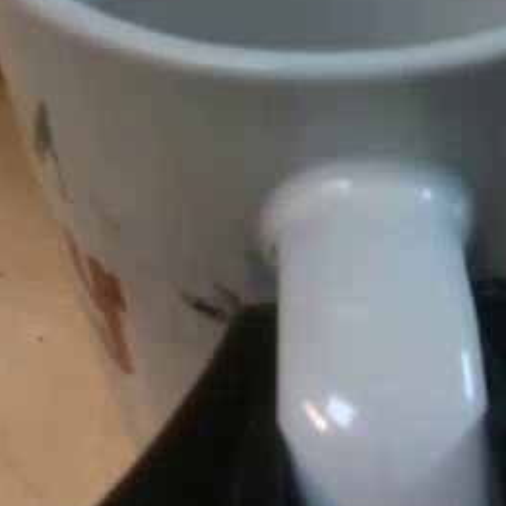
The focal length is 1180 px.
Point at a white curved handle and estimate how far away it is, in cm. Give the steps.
Pixel: (382, 400)
Opposite edges: (278, 370), (479, 356)
Span in pixels = sqrt((479 - 278)**2 + (370 - 356)**2) = 201 px
Actual span ~ 1.5 cm
Distance from the camera = focal length * actual span / span in pixels = 1180 * 1.5 / 201 = 8.8 cm
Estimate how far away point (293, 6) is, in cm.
18.0
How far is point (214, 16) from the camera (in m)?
0.172
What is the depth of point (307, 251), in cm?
10.0
